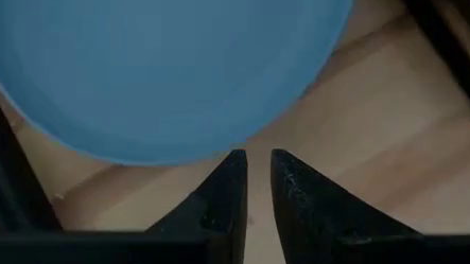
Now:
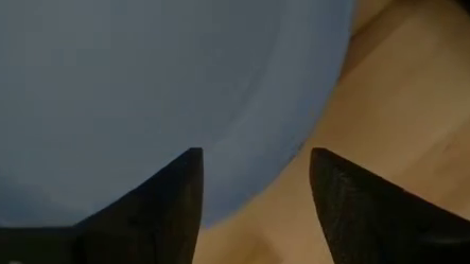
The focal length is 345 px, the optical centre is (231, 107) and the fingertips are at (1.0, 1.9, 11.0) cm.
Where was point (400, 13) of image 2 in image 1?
[382, 39]
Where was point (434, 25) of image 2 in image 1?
[405, 52]
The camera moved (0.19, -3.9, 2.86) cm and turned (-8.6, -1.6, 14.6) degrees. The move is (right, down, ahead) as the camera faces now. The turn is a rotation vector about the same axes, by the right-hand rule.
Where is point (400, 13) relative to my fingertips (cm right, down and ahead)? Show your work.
In image 1: (382, 39)
Lens distortion: small
Without the rotation = (382, 39) rotated by (8.6, 1.6, -14.6) degrees = (371, -58)
Shift in y = -58 - 13 = -71 px
Pixels from centre = -58 - 107 = -165 px
Depth = (focal length * move down - pixels from centre * move ahead) / shift = (345 * (-3.9) - (-165) * 2.86) / (-71) = (-1345.5 - (-471.9)) / (-71) = -873.6 / (-71) = 12.3 cm
Right of the camera = (x - centre x) * depth / focal length = (400 - 231) * 12.3 / 345 = 6.0 cm
Down from the camera = (y - centre y) * depth / focal length = (13 - 107) * 12.3 / 345 = -3.4 cm
Offset = (right, down, depth) - fingertips = (6.0, -3.4, 12.3) - (1.0, 1.9, 11.0) = (5.0, -5.3, 1.3) cm
Between the fingers? no
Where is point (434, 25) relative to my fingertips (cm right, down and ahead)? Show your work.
In image 1: (405, 52)
Lens distortion: small
Without the rotation = (405, 52) rotated by (8.6, 1.6, -14.6) degrees = (398, -50)
Shift in y = -50 - 25 = -75 px
Pixels from centre = -50 - 107 = -157 px
Depth = (focal length * move down - pixels from centre * move ahead) / shift = (345 * (-3.9) - (-157) * 2.86) / (-75) = (-1345.5 - (-449.02)) / (-75) = -896.48 / (-75) = 12.0 cm
Right of the camera = (x - centre x) * depth / focal length = (434 - 231) * 12.0 / 345 = 7.1 cm
Down from the camera = (y - centre y) * depth / focal length = (25 - 107) * 12.0 / 345 = -2.9 cm
Offset = (right, down, depth) - fingertips = (7.1, -2.9, 12.0) - (1.0, 1.9, 11.0) = (6.1, -4.8, 1.0) cm
Between the fingers? no
